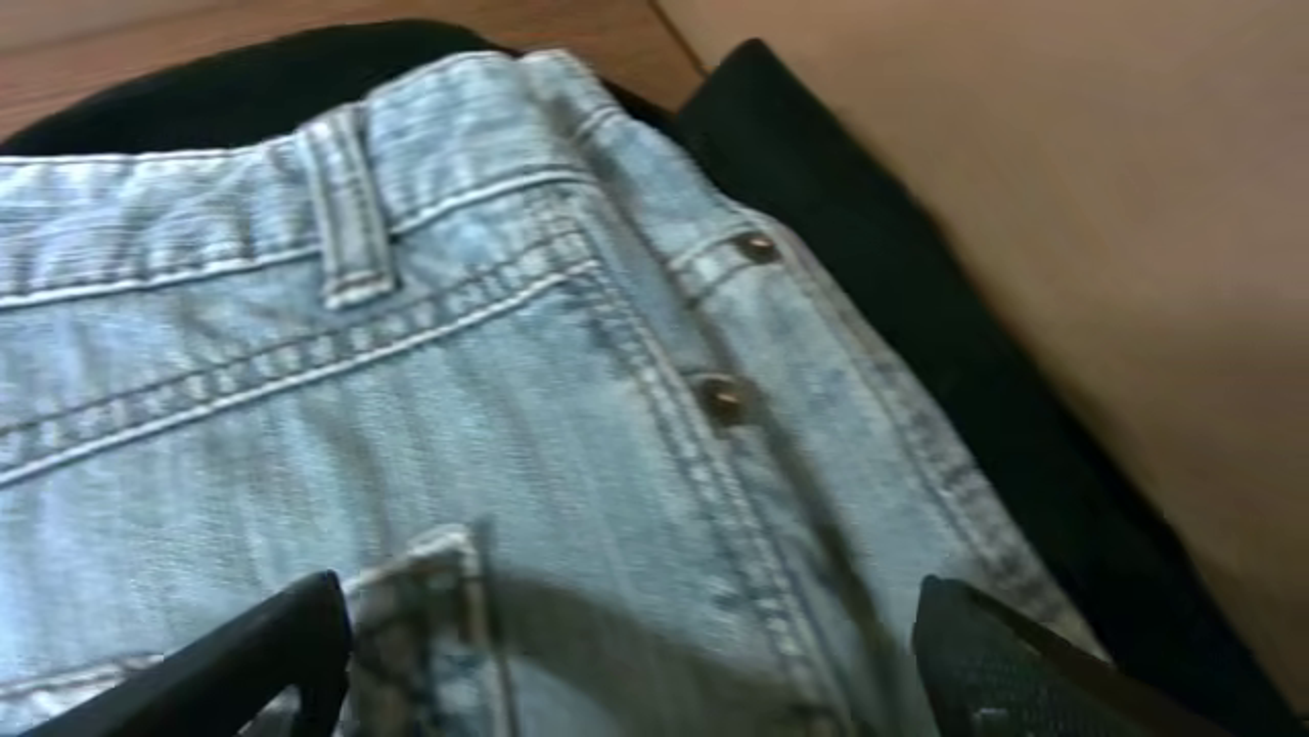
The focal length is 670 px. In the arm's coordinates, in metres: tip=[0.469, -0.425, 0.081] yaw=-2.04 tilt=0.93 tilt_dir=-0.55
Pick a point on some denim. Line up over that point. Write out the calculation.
Denim: at (375, 326)
Where the gripper would land: (636, 626)
Error right in the picture ~ -0.054 m
Error up in the picture ~ 0.055 m
Picture right, in the arm's axes = (cos(yaw), sin(yaw)) = (cos(-2.04), sin(-2.04)) = (-0.452, -0.892)
Picture up, in the arm's axes = (-sin(yaw), cos(yaw)) = (0.892, -0.452)
Move = error right * picture right + error up * picture up = -0.054 * (-0.452, -0.892) + 0.055 * (0.892, -0.452) = (0.073, 0.023) m
Goal = tip + move = (0.469, -0.425) + (0.073, 0.023) = (0.542, -0.402) m
Length of the move = sqrt(0.073**2 + 0.023**2) = 0.077 m
Lined up already (within 0.02 m)? 0.077 >= 0.02, so no
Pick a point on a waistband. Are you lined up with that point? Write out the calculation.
Waistband: at (138, 222)
Where the gripper would land: (636, 626)
Error right in the picture ~ -0.106 m
Error up in the picture ~ 0.076 m
Picture right, in the arm's axes = (cos(yaw), sin(yaw)) = (cos(-2.04), sin(-2.04)) = (-0.452, -0.892)
Picture up, in the arm's axes = (-sin(yaw), cos(yaw)) = (0.892, -0.452)
Move = error right * picture right + error up * picture up = -0.106 * (-0.452, -0.892) + 0.076 * (0.892, -0.452) = (0.116, 0.060) m
Goal = tip + move = (0.469, -0.425) + (0.116, 0.060) = (0.585, -0.365) m
Length of the move = sqrt(0.116**2 + 0.060**2) = 0.131 m
Lined up (within 0.02 m)? 0.131 >= 0.02, so no
